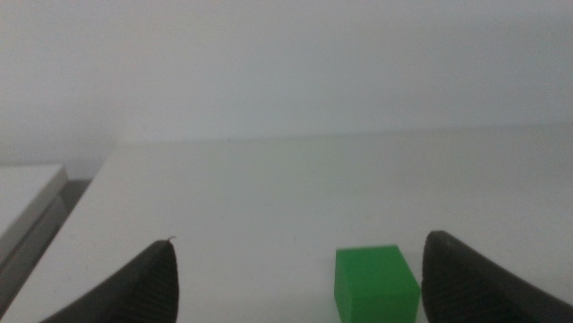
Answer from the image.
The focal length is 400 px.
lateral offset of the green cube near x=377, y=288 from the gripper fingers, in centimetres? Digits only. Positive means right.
5.7

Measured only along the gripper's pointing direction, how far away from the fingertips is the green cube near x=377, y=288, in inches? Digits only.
4.8

